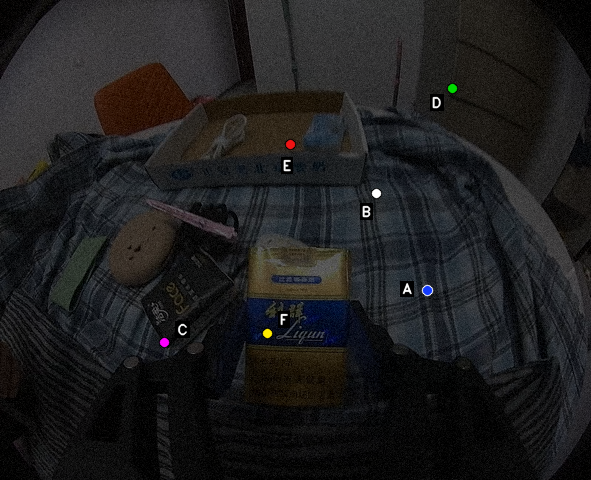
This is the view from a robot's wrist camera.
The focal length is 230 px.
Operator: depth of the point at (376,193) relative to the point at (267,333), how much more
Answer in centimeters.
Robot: 10.2 centimetres
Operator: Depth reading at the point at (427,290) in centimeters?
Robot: 14.6 centimetres
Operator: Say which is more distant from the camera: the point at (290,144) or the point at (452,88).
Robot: the point at (452,88)
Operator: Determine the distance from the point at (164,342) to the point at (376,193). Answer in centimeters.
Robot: 21.9 centimetres
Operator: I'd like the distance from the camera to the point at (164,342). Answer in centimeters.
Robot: 11.9 centimetres
